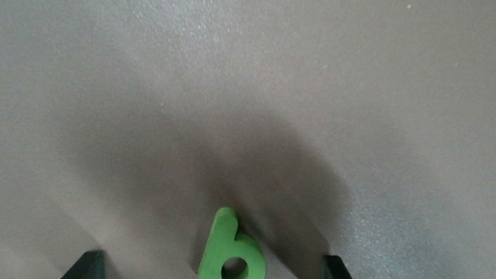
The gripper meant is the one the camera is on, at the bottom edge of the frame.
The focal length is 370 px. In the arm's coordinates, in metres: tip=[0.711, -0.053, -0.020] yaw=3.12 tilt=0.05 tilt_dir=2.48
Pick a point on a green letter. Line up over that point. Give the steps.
Green letter: at (230, 257)
Where the gripper would land: (213, 272)
Gap right in the image ≈ 0.008 m
Gap up in the image ≈ 0.014 m
Image right, in the arm's axes = (cos(yaw), sin(yaw)) = (cos(3.12), sin(3.12)) = (-1.000, 0.022)
Image up, in the arm's axes = (-sin(yaw), cos(yaw)) = (-0.022, -1.000)
Move = gap right × image right + gap up × image up = 0.008 × (-1.000, 0.022) + 0.014 × (-0.022, -1.000) = (-0.008, -0.014) m
Goal = tip + move = (0.711, -0.053) + (-0.008, -0.014) = (0.703, -0.067) m
Length of the move = √((-0.008)² + (-0.014)²) = 0.016 m
Lined up before moving (within 0.02 m)? 0.016 < 0.02, so yes
